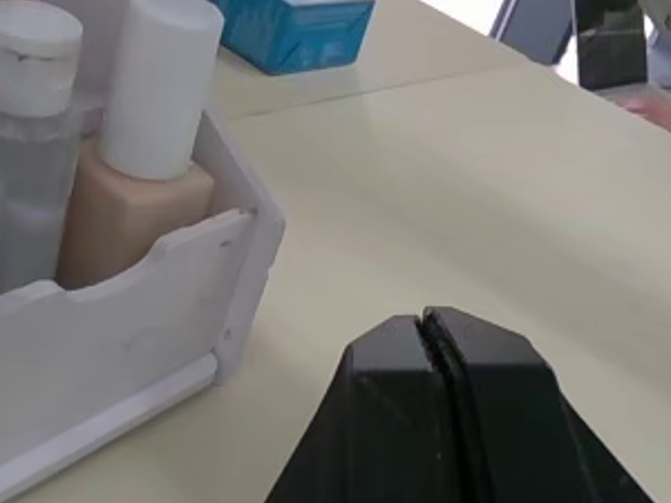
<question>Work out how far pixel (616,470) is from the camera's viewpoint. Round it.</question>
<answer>3in</answer>
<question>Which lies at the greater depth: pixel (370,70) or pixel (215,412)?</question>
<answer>Pixel (370,70)</answer>
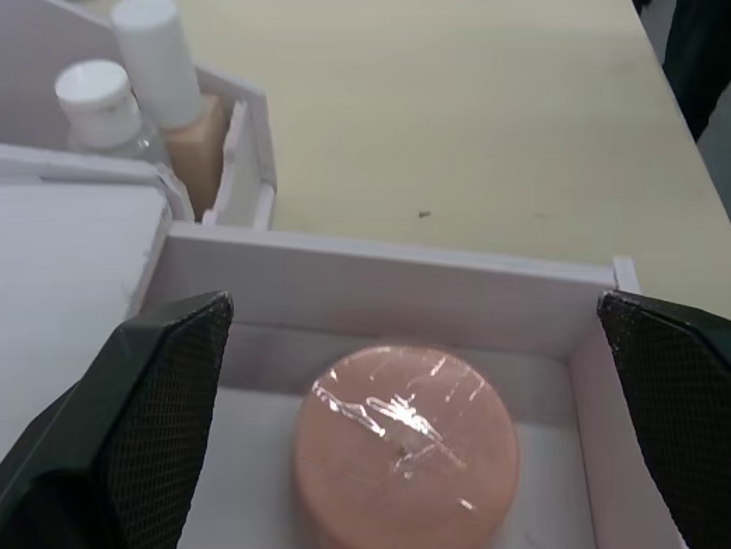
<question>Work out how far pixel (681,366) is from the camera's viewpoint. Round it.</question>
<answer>3in</answer>
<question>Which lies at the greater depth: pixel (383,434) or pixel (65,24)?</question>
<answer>Pixel (65,24)</answer>
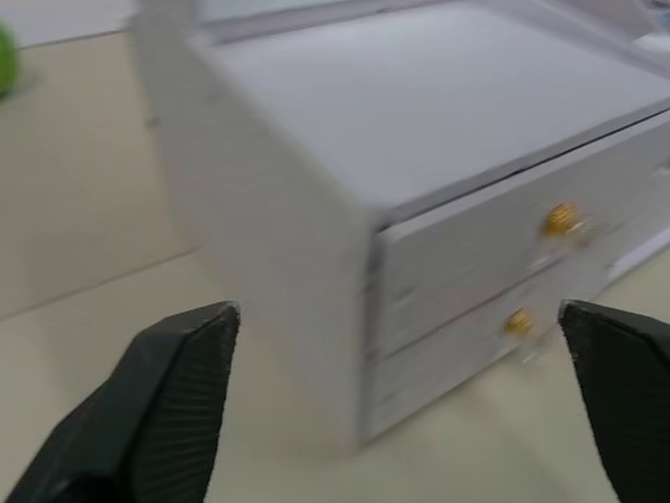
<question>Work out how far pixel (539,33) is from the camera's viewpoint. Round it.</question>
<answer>9in</answer>
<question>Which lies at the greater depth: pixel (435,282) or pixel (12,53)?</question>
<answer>Pixel (12,53)</answer>
